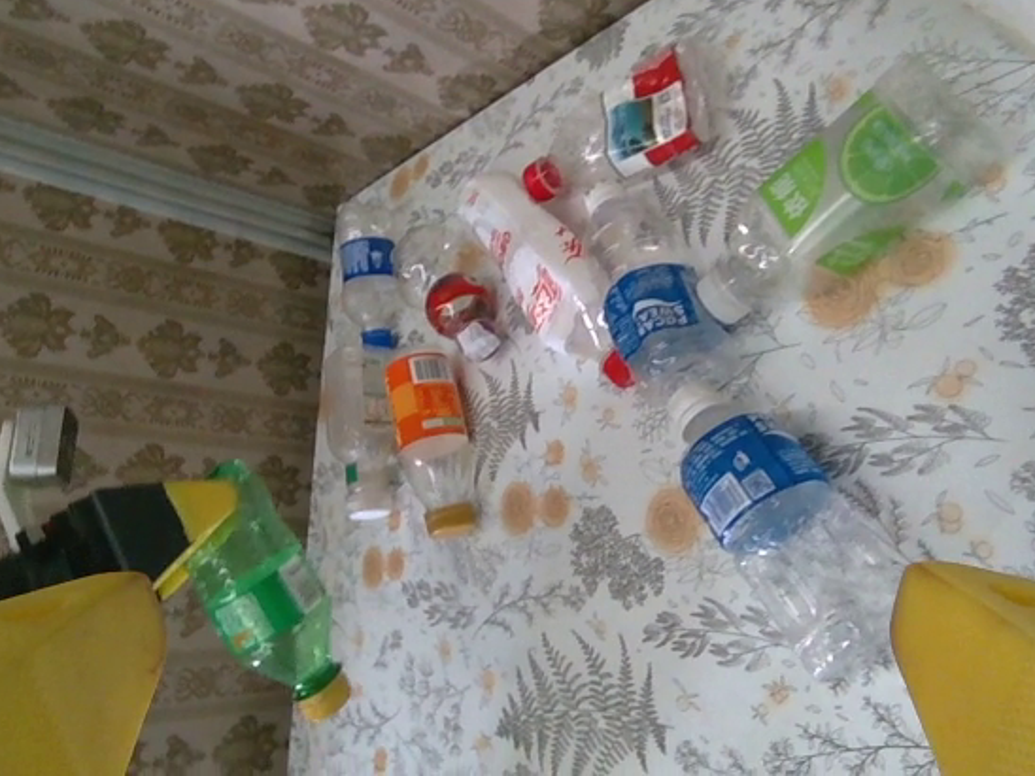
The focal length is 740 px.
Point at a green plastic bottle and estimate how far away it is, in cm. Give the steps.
Position in the image: (259, 588)
Edges: (216, 626), (311, 568)
Apparent span = sqrt((311 - 216)^2 + (626 - 568)^2) = 111 px
Physical span ≈ 6.1 cm
Depth = focal length * physical span / apparent span = 740 * 6.1 / 111 = 40.7 cm
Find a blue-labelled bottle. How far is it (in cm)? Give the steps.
Position in the image: (813, 559)
Edges: (735, 557), (831, 488)
Apparent span = sqrt((831 - 735)^2 + (557 - 488)^2) = 118 px
Physical span ≈ 5.9 cm
Depth = focal length * physical span / apparent span = 740 * 5.9 / 118 = 37.0 cm
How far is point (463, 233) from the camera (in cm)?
70.4
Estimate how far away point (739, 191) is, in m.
0.472
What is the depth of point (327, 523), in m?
0.792
